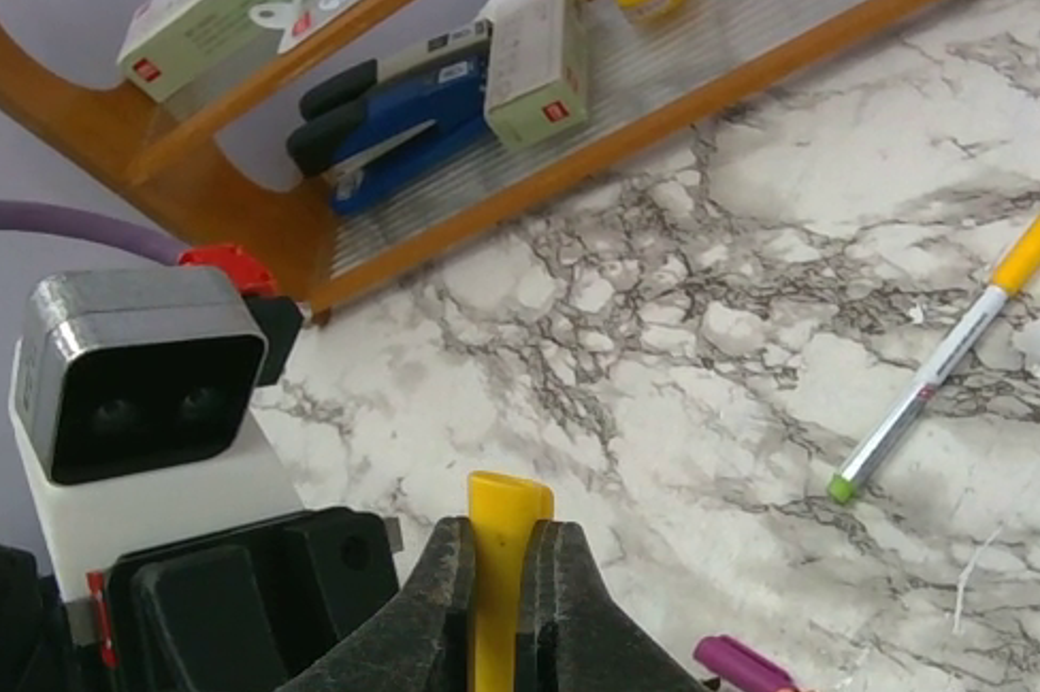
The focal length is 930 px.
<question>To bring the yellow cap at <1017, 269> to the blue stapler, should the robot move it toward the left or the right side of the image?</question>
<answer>Left.</answer>
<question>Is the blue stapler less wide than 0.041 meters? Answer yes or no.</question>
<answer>No.</answer>
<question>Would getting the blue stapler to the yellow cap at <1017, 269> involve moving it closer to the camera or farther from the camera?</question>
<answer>Closer.</answer>
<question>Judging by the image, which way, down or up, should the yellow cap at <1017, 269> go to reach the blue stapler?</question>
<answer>Up.</answer>
